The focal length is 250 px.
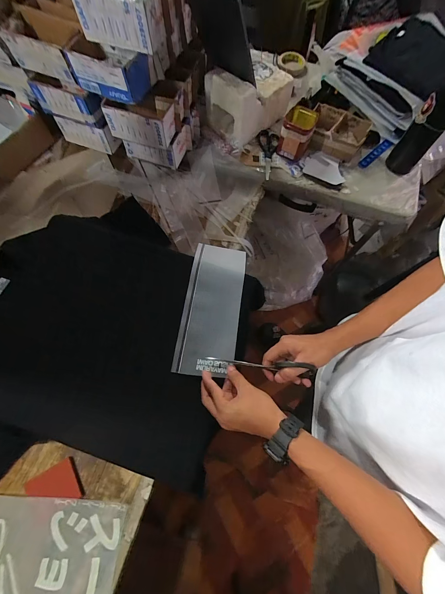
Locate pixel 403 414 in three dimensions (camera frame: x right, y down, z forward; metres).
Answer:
(0.194, 0.125, 0.273)

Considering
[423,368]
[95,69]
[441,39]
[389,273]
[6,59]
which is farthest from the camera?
[389,273]

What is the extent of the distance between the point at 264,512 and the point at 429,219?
60.65 inches

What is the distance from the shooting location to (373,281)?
1.445 metres

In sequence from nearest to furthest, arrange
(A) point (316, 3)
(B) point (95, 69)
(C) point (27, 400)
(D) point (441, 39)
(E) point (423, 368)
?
(E) point (423, 368)
(C) point (27, 400)
(B) point (95, 69)
(D) point (441, 39)
(A) point (316, 3)

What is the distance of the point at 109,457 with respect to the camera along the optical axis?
0.414 m

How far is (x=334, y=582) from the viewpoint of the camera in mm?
1025

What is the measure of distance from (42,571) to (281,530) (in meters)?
0.976

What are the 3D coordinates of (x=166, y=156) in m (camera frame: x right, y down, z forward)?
(-0.153, -0.383, 0.698)

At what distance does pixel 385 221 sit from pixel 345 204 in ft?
0.418

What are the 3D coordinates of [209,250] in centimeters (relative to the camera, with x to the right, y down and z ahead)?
(-2.7, -9.9, 54.8)

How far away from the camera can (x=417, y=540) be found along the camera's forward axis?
25.0 cm

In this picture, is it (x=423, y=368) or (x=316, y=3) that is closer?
(x=423, y=368)

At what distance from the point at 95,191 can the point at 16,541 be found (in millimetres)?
799

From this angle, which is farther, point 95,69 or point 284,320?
point 284,320

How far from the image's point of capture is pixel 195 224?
2.297ft

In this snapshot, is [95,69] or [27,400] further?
[95,69]

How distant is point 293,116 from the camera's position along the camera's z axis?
723 millimetres

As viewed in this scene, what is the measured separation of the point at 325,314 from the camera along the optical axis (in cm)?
150.7

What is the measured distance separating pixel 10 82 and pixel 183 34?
49.4cm

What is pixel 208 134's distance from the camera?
0.743m

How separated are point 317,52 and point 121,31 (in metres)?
0.746

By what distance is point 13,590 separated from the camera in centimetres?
45.3
